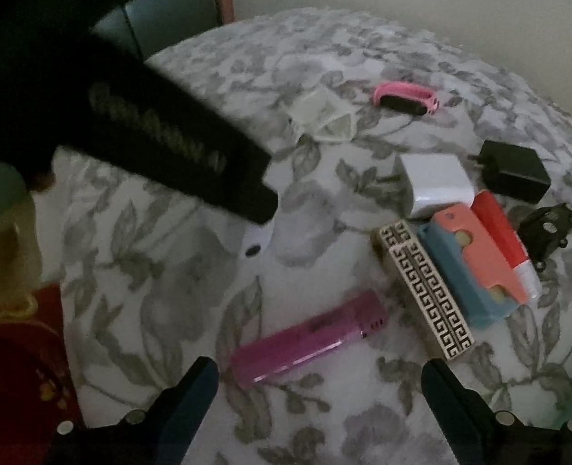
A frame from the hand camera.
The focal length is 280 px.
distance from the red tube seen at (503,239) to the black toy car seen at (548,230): 34 mm
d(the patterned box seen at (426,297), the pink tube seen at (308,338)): 62 mm
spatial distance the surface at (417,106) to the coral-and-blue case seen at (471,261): 169 mm
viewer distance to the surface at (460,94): 246 mm
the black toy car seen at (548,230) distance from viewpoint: 112 mm
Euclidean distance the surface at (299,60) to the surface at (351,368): 362 mm
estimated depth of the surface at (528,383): 94 mm
